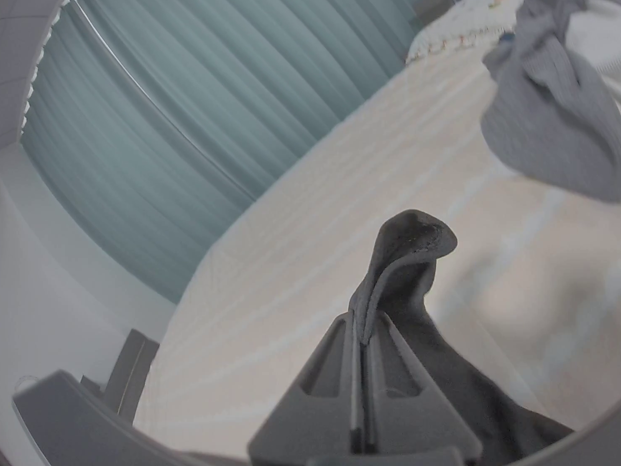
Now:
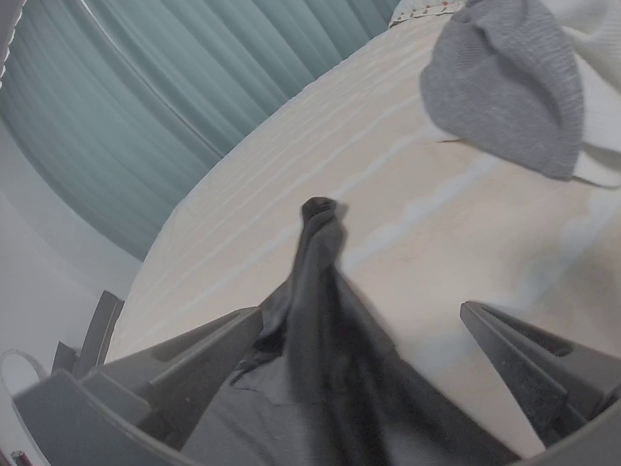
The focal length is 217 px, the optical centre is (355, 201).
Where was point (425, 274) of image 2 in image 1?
[531, 293]
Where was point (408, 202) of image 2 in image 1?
[499, 236]
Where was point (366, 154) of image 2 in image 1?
[440, 194]
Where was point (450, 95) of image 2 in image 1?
[520, 141]
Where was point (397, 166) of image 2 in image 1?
[477, 204]
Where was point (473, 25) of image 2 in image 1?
[531, 80]
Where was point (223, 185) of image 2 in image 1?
[268, 227]
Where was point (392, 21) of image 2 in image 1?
[410, 58]
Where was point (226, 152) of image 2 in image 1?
[259, 194]
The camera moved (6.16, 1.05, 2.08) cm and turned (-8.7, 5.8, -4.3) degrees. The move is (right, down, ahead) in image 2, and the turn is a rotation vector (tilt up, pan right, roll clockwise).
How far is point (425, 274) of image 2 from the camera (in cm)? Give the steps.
Match in image 1: (531, 293)
Lens distortion: too large to triangulate
Estimated depth ≈ 11.1 cm
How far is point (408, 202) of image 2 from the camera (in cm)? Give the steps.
Match in image 1: (499, 236)
Lens distortion: too large to triangulate
Estimated depth ≈ 14.9 cm
